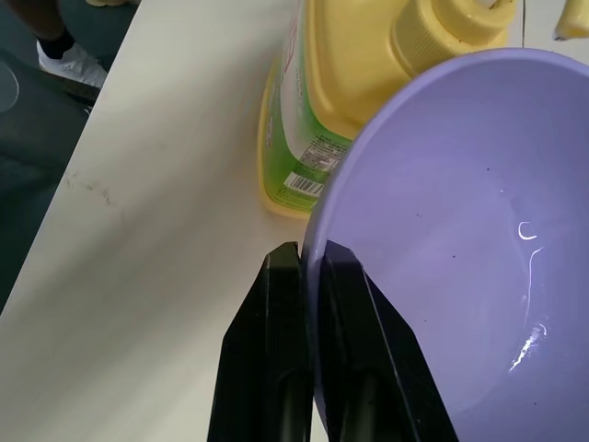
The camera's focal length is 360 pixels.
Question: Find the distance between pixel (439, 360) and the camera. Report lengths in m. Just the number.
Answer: 0.129

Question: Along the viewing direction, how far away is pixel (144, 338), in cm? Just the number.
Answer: 23.3

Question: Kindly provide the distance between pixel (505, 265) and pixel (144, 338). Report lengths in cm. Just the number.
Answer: 20.9

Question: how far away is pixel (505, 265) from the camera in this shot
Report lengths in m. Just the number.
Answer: 0.139

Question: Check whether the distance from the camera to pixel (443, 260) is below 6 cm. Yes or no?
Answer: no

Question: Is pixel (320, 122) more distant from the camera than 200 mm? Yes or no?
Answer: no

